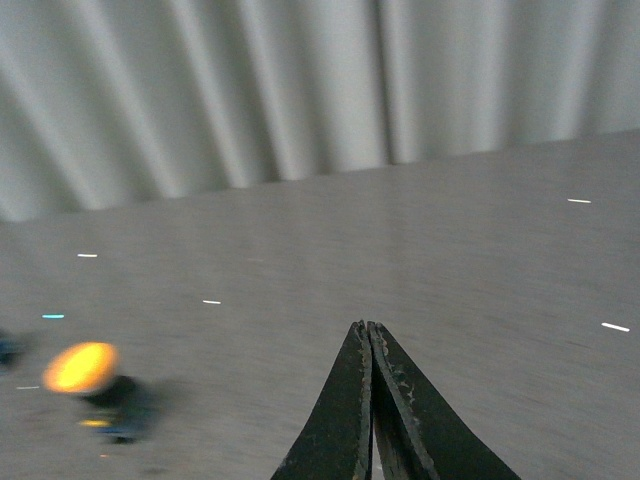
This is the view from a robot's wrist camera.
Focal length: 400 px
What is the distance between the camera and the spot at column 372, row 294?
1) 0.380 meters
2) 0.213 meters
1
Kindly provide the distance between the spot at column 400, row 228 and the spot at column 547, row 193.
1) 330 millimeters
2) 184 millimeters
2
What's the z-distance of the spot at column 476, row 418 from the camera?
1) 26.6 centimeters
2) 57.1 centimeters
1
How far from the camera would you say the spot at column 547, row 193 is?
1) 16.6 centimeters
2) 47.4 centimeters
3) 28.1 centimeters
2
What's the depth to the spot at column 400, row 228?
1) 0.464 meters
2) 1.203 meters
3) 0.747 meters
1
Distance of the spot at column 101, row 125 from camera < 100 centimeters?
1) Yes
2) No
1
